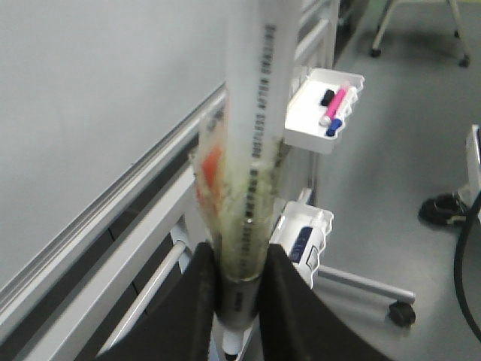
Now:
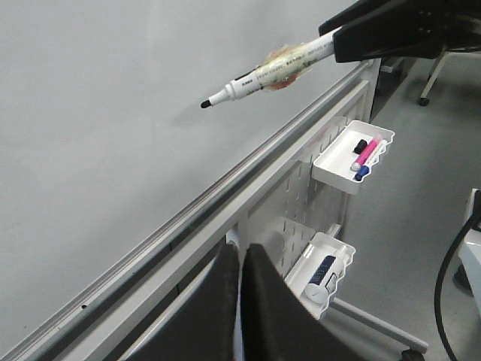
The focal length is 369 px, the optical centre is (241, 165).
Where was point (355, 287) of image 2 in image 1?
[332, 251]
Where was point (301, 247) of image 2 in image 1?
[272, 221]
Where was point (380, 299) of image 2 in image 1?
[359, 259]
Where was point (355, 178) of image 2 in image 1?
[327, 134]
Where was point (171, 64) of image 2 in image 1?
out of view
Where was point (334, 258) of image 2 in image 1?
[311, 229]
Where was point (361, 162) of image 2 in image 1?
[331, 115]
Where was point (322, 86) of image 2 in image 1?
hidden
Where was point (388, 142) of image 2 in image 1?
[358, 89]
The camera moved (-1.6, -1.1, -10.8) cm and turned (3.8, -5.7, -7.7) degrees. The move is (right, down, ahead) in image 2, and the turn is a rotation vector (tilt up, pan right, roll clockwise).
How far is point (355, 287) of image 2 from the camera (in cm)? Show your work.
In image 1: (332, 251)
Lens distortion: small
With the camera's turn undone = (332, 251) rotated by (-3.8, 5.7, 7.7) degrees = (359, 295)
Shift in y = 295 - 287 = 8 px, too small to triangulate
Estimated depth: about 125.1 cm
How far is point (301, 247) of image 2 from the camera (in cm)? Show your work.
In image 1: (272, 221)
Lens distortion: small
With the camera's turn undone = (272, 221) rotated by (-3.8, 5.7, 7.7) degrees = (300, 253)
Shift in y = 253 - 247 = 6 px, too small to triangulate
Estimated depth: about 71.6 cm
